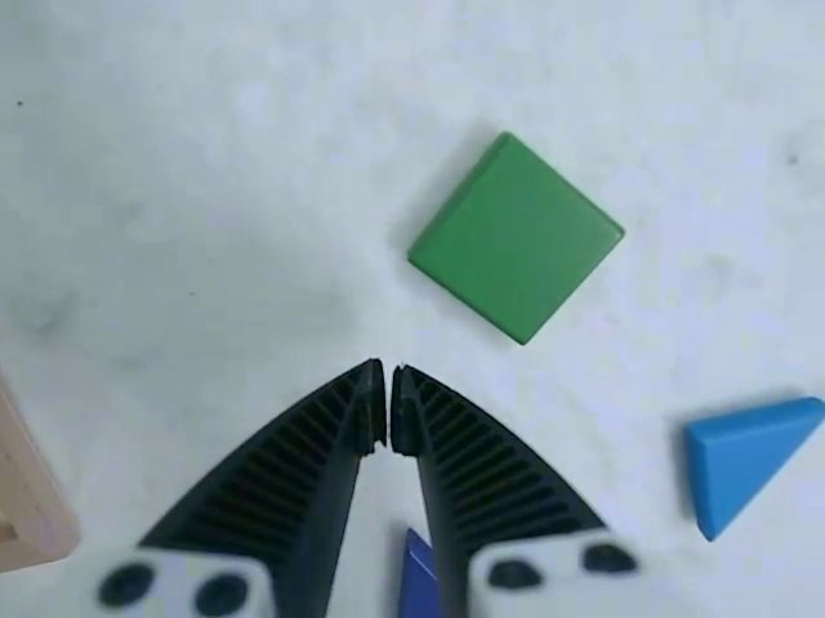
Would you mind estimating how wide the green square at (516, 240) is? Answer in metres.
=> About 0.037 m.
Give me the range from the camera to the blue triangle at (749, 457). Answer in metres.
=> About 0.154 m.
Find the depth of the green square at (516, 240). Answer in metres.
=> About 0.135 m.
